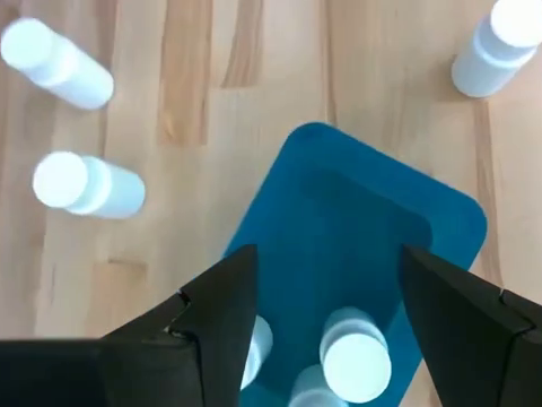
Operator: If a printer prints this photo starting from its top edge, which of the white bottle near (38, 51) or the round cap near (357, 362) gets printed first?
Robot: the white bottle
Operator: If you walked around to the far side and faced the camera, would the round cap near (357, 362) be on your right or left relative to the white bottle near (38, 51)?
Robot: left
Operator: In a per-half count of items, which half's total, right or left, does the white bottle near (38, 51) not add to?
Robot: right
